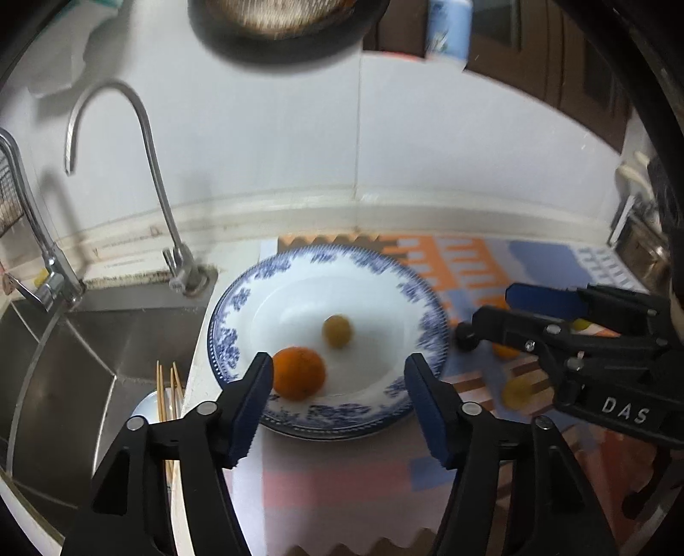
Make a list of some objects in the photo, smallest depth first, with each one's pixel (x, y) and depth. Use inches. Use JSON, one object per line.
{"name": "small yellow-brown fruit", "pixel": [518, 392], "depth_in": 6.4}
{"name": "orange fruit", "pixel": [299, 373], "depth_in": 6.5}
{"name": "small yellow-brown fruit", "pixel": [337, 331], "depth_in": 8.4}
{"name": "blue and white plate", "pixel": [285, 300], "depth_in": 10.2}
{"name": "silver faucet", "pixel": [187, 278], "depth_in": 10.6}

